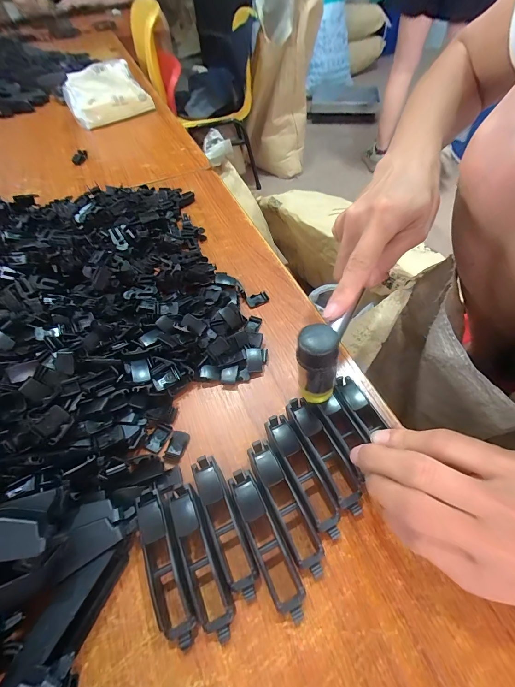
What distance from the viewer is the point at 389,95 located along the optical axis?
145.1 cm

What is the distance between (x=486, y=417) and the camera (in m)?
0.282

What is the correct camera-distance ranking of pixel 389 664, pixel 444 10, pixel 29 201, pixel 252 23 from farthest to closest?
1. pixel 252 23
2. pixel 444 10
3. pixel 29 201
4. pixel 389 664

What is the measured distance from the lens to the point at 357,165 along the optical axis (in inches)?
68.99

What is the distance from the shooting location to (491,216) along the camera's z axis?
0.702ft

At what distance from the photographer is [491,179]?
0.198 metres

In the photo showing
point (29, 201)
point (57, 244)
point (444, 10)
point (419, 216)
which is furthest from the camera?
point (444, 10)

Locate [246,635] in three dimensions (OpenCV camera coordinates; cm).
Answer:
(-0.6, 14.9, 15.9)

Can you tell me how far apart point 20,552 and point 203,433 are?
11.1 cm

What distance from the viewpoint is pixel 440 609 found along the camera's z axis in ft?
0.525

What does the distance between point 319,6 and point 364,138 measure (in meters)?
0.617

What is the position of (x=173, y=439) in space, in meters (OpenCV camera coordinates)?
(-0.059, 0.068, 0.219)

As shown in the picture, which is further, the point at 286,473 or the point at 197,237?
the point at 197,237

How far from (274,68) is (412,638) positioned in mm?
1845

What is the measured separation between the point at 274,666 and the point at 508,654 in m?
0.113

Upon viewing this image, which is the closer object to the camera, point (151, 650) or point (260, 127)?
point (151, 650)

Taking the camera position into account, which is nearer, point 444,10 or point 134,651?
point 134,651

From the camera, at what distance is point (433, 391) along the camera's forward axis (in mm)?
332

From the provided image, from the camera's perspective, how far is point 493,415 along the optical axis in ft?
0.903

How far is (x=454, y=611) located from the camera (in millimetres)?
159

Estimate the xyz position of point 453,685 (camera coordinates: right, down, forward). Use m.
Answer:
(0.091, 0.159, 0.144)

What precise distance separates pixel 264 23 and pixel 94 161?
1433 mm

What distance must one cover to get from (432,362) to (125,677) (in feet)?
1.092
